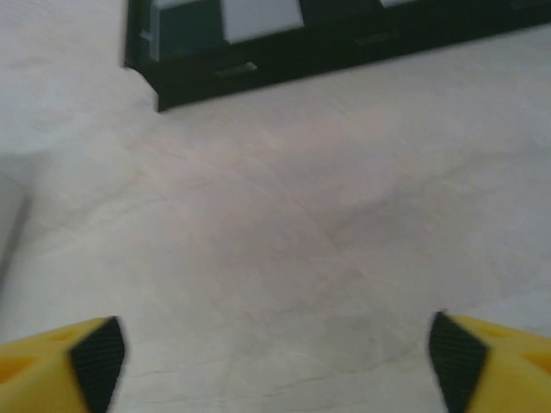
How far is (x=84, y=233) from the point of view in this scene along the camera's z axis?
0.195m

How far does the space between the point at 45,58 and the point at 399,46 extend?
26.0 centimetres

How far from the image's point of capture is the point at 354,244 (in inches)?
6.48

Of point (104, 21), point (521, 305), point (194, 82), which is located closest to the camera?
point (521, 305)

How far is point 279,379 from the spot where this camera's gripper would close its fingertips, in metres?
0.069

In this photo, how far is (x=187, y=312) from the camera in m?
0.167

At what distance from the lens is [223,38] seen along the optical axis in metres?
0.176

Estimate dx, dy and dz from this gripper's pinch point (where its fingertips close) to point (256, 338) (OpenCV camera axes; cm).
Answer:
(-0.9, 2.6, 6.4)

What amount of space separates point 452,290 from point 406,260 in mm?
23

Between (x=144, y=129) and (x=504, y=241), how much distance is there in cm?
20.8

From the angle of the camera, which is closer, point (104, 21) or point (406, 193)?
point (406, 193)

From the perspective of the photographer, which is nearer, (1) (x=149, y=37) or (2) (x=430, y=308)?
(2) (x=430, y=308)

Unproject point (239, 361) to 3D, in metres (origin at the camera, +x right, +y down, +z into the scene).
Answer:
(-0.015, 0.071, 0.155)

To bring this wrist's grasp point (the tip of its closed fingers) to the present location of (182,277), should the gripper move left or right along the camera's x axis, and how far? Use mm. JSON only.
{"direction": "left", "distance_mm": 48}

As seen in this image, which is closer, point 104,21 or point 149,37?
point 149,37

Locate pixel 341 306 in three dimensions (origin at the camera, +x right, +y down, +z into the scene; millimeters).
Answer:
(32, 46, 155)

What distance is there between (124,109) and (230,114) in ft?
0.248

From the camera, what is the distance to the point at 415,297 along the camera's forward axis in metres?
0.151

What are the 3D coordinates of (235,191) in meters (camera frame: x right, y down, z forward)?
(-0.020, -0.009, 0.187)

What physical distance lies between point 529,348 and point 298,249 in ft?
0.352

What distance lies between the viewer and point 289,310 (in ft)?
0.521

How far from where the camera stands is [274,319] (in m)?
0.159

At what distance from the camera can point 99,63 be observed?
0.809 feet

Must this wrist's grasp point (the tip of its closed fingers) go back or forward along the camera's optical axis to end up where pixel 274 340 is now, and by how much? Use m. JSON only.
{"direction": "forward", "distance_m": 0.062}

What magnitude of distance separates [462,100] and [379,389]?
152mm

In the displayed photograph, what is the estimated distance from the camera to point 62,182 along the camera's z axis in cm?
21.2

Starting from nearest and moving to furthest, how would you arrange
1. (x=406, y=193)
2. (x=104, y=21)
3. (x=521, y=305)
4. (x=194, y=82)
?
(x=521, y=305), (x=406, y=193), (x=194, y=82), (x=104, y=21)
